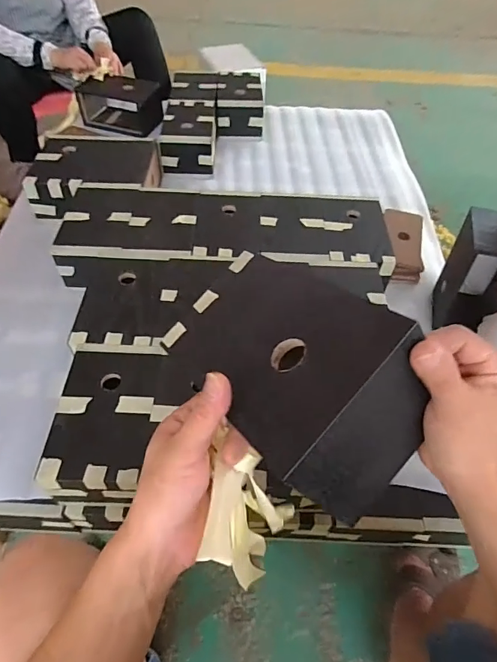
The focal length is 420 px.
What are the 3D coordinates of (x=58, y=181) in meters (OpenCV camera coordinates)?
(-0.436, -0.344, 0.968)

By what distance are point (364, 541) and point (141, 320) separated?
1.692 ft

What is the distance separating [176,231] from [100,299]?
0.749 ft

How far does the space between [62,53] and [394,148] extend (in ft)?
3.62

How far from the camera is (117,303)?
2.397 feet

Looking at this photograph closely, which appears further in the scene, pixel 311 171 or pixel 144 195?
pixel 311 171

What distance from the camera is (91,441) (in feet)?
1.89

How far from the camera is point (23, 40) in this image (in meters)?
1.32

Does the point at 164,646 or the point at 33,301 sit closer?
the point at 164,646

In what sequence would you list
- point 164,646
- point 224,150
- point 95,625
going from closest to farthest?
point 95,625 < point 164,646 < point 224,150

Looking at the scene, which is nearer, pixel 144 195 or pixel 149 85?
pixel 144 195

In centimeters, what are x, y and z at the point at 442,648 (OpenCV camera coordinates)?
(19.2, 31.4, 41.4)

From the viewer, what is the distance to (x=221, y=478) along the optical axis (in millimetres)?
305

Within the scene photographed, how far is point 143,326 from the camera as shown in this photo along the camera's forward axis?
2.299 feet

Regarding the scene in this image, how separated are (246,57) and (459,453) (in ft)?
5.73

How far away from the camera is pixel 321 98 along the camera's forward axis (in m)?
2.35

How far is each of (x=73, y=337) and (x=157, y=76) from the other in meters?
1.36

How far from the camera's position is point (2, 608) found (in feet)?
1.08

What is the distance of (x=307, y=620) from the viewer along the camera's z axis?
0.76m

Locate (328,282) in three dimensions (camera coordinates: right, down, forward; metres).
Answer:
(0.152, -0.094, 0.800)

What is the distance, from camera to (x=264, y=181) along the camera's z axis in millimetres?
1203

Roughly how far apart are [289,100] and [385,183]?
1.37 meters

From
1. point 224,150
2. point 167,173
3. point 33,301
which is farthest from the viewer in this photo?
point 224,150
